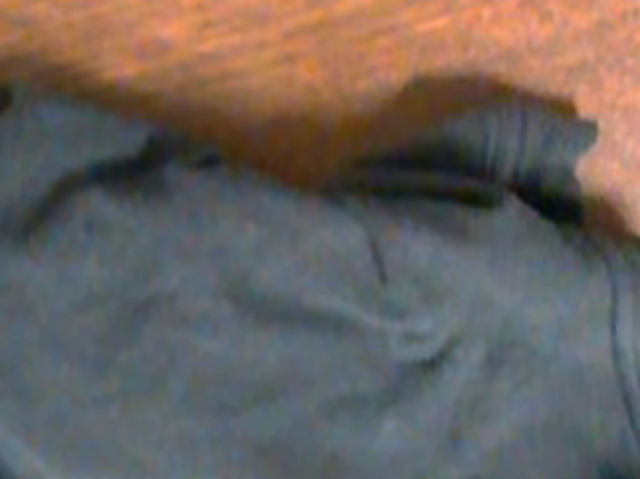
point (301, 303) z distance from camera:
238 mm.
lens-to-point (130, 390) distance:
239 mm.
3D distance between point (501, 19) and point (301, 303):
93 mm.
camera-to-point (264, 225) distance:
223 mm.
straight-line distance point (80, 182) to point (264, 225):
52 mm.
camera-to-point (501, 19) distance:
236 mm.
depth reading for point (88, 80):
247 mm.
